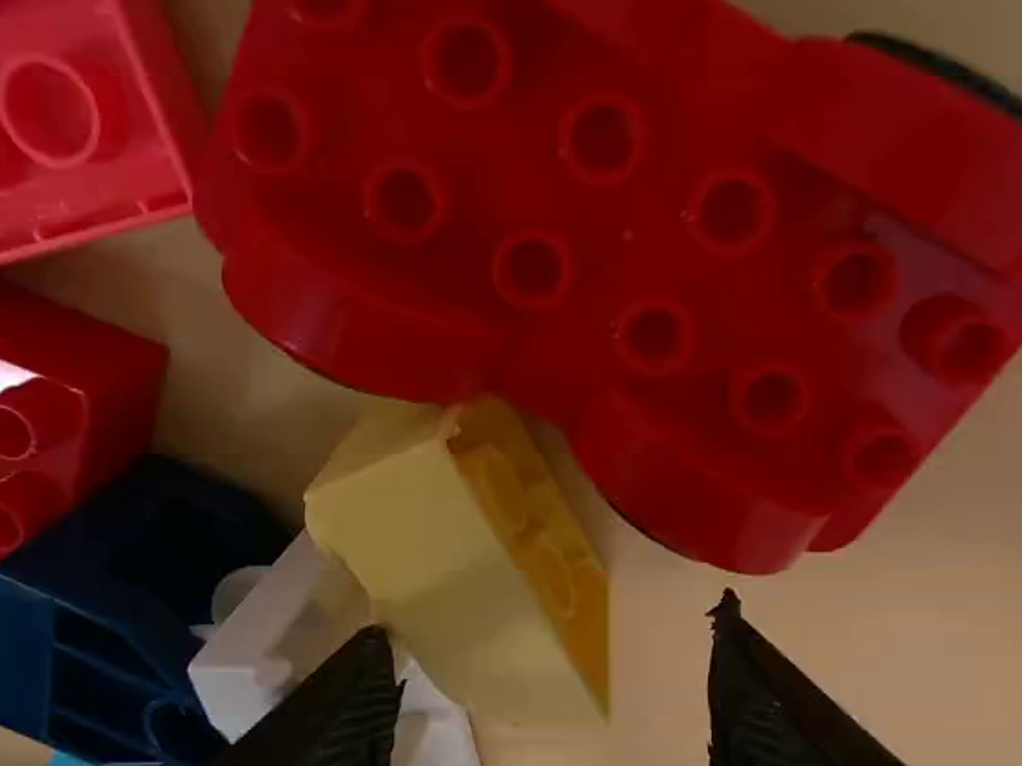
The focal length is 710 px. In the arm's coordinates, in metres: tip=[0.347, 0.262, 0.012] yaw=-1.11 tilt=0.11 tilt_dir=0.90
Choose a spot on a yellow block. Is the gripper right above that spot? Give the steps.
Yellow block: pixel (438, 503)
Spot straight below the gripper: (552, 659)
Gap right in the image ≈ -0.014 m
Gap up in the image ≈ 0.024 m
Image right, in the arm's axes = (cos(yaw), sin(yaw)) = (cos(-1.11), sin(-1.11)) = (0.445, -0.896)
Image up, in the arm's axes = (-sin(yaw), cos(yaw)) = (0.896, 0.445)
Move = gap right × image right + gap up × image up = -0.014 × (0.445, -0.896) + 0.024 × (0.896, 0.445) = (0.015, 0.023) m
Target = tip + move = (0.347, 0.262) + (0.015, 0.023) = (0.362, 0.285) m
Distance to move = √(0.015² + 0.023²) = 0.027 m
Lined up (within 0.02 m)? 0.027 ≥ 0.02, so no
